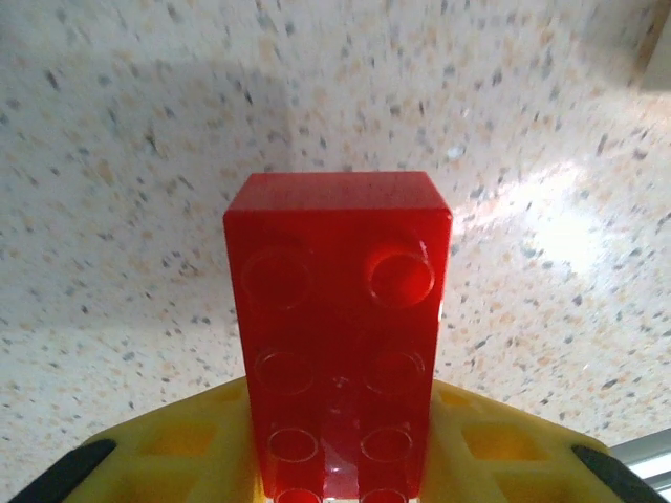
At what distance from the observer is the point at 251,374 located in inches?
2.74

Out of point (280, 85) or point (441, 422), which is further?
point (280, 85)

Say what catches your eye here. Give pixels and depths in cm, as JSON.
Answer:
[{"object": "red lego", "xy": [338, 314], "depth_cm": 6.4}]

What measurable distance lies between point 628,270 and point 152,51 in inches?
5.84

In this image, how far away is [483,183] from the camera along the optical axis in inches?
4.47

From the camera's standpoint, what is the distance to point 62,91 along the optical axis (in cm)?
10.2

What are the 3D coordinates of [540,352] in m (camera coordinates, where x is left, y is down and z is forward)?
(-0.068, 0.034, 0.135)

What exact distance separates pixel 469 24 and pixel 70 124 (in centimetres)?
10.4

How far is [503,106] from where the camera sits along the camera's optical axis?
106mm

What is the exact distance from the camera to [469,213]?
0.382ft

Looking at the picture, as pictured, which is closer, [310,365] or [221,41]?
[310,365]

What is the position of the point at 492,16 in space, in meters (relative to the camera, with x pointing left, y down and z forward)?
(-0.038, -0.057, 0.099)

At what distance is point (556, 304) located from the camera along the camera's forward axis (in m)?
0.128

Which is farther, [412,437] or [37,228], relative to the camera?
[37,228]

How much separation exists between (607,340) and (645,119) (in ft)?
0.229

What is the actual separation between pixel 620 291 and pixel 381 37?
10.6cm

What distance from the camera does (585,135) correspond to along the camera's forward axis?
0.109m

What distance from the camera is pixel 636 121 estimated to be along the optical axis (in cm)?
10.8
